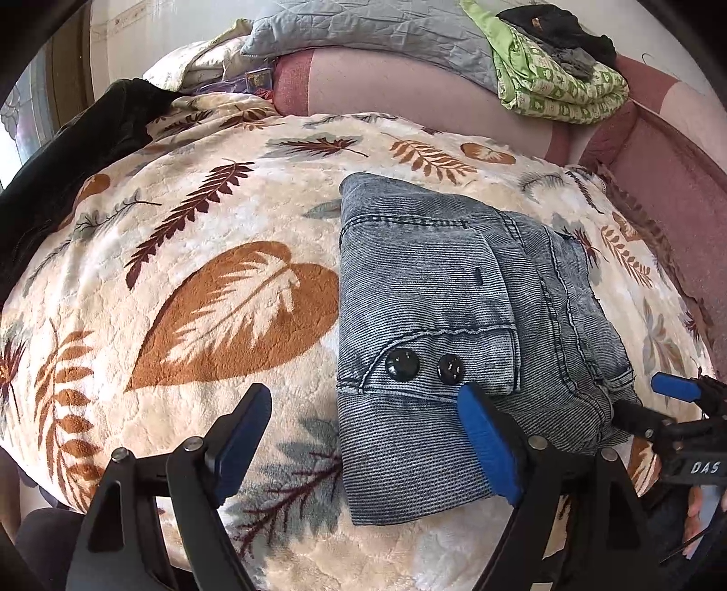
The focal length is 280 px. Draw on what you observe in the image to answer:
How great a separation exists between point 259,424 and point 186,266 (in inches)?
6.00

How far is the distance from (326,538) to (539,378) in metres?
0.131

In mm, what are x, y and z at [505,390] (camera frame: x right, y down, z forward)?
(63, 34, 108)

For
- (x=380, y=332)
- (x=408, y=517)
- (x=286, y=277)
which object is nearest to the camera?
(x=408, y=517)

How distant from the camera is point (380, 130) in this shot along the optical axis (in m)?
0.402

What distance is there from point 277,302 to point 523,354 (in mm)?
145

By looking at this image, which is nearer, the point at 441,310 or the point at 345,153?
the point at 441,310

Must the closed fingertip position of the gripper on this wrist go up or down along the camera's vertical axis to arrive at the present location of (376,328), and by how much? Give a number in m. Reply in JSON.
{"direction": "up", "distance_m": 0.028}

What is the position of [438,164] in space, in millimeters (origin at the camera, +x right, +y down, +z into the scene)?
(105, -204, 336)

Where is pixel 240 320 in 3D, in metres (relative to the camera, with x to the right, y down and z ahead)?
(-0.075, 0.005, 0.160)

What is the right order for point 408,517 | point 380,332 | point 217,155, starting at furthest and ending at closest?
1. point 217,155
2. point 380,332
3. point 408,517

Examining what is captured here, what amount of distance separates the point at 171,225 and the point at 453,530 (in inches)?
12.57

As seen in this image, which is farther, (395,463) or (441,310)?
(441,310)

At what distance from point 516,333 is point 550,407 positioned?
0.042 m

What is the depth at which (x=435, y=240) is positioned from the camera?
0.153 m

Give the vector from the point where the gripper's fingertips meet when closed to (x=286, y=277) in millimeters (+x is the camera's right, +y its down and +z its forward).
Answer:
(-52, -59, 56)

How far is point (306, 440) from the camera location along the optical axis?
124 mm

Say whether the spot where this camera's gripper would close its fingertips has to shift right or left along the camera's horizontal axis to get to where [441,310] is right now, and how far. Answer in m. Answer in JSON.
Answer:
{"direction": "right", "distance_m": 0.036}

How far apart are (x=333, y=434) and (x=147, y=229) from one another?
253mm

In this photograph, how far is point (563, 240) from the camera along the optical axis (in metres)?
0.196

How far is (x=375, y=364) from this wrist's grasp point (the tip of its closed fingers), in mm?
25

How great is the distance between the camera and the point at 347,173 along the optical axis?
0.292 meters

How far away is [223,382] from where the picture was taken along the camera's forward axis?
13.4cm

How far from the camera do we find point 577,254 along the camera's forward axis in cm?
19.6

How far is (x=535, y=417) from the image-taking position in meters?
0.103

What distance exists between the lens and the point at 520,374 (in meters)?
0.114

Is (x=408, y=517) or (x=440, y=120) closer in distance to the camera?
(x=408, y=517)
